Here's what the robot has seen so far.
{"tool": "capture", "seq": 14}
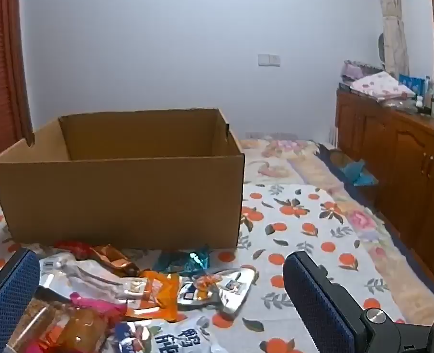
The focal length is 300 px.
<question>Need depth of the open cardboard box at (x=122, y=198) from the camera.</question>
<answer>~314 mm</answer>
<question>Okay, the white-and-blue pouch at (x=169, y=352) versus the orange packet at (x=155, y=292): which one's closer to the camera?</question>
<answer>the white-and-blue pouch</answer>
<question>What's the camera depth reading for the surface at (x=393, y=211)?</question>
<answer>~1528 mm</answer>
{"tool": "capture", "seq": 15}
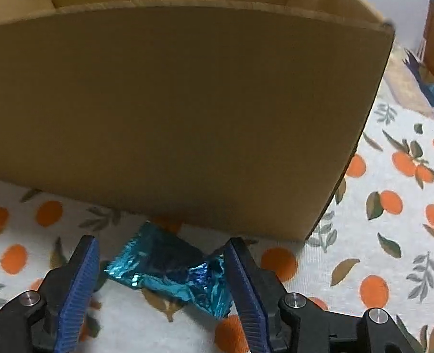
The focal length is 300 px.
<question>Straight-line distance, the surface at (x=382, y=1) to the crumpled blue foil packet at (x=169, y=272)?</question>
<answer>~2150 mm</answer>
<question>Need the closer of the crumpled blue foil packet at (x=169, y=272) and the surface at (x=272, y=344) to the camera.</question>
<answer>the surface at (x=272, y=344)</answer>
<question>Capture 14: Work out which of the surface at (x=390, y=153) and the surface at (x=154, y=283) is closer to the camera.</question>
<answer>the surface at (x=154, y=283)</answer>
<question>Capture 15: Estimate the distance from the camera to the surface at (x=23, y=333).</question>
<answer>~56 mm</answer>
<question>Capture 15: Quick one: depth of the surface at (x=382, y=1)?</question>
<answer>~1492 mm</answer>
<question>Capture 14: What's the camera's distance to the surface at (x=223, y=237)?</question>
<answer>~353 mm</answer>
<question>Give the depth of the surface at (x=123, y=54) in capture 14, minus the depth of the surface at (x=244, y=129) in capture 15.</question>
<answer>1871 mm</answer>
